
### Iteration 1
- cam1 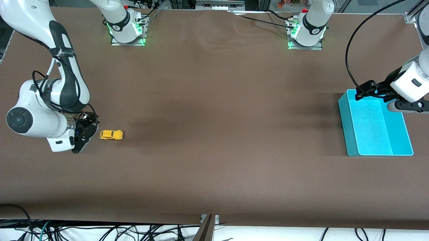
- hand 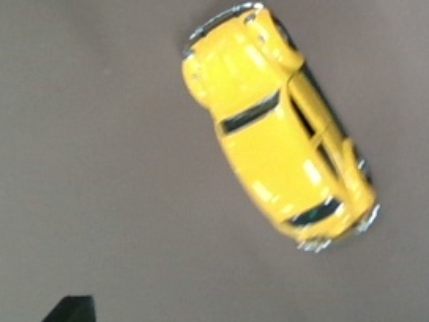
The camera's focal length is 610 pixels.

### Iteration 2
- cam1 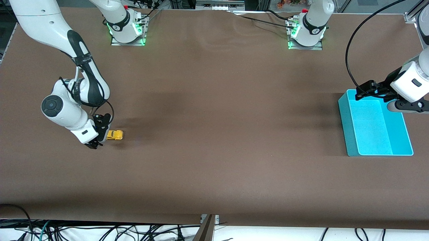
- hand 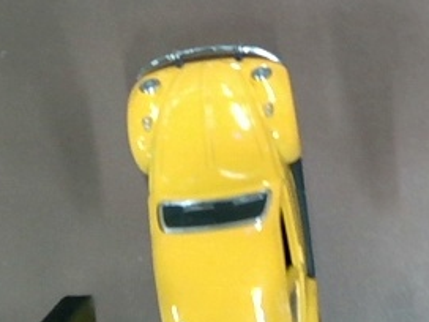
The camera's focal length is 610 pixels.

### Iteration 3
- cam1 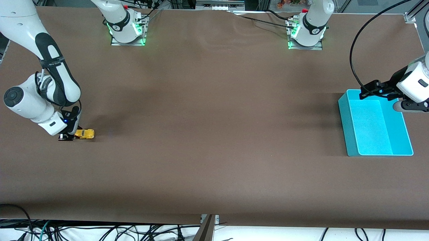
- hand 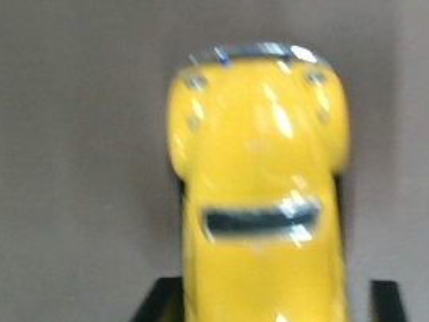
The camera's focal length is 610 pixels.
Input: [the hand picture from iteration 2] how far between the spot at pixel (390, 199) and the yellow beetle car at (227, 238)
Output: The distance is about 58 millimetres.
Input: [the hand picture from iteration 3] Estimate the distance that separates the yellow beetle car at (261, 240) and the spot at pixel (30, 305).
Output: That's roughly 82 millimetres.
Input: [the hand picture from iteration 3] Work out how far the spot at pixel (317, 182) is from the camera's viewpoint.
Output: It's roughly 141 millimetres from the lens.
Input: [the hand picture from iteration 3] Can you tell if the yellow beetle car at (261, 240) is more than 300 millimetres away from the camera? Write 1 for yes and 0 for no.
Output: 0
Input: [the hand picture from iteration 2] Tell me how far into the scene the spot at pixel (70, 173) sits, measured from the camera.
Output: About 196 millimetres.
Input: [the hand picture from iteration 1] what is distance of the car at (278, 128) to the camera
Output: 239 millimetres from the camera.
